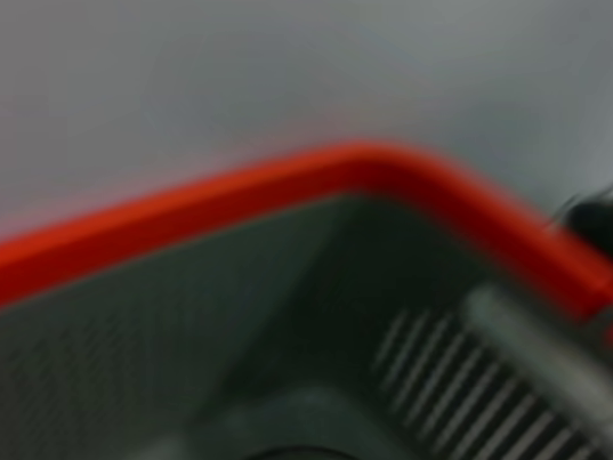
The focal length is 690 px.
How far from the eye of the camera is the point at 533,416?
1.053 feet

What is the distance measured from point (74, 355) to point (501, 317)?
185 mm

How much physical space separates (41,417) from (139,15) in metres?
0.185

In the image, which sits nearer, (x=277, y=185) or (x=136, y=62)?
(x=136, y=62)

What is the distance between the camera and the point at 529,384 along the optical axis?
1.033 ft

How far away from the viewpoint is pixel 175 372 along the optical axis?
345mm

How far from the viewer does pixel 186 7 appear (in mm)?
214

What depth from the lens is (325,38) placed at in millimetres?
264

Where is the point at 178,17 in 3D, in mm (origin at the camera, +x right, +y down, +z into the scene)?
(-40, -66, 215)

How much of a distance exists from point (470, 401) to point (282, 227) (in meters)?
0.131

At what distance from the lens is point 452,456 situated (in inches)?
14.81

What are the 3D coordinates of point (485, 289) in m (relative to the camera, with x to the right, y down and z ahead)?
(0.080, 0.027, 0.316)

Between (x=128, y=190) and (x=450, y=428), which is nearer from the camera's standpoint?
(x=128, y=190)

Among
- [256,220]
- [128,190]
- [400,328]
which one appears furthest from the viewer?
[400,328]

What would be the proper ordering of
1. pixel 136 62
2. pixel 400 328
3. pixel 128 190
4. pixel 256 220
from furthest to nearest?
pixel 400 328 > pixel 256 220 > pixel 128 190 > pixel 136 62

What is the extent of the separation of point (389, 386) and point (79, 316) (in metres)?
0.193

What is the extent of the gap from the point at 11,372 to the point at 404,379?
8.07 inches

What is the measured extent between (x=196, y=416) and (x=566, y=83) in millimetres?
293

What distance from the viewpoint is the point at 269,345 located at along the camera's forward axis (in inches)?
15.03

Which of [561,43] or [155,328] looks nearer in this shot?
[155,328]

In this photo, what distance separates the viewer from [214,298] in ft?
1.043

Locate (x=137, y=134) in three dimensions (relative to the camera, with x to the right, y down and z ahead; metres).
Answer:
(-0.058, -0.033, 0.237)

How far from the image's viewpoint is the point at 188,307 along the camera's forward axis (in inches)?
12.24
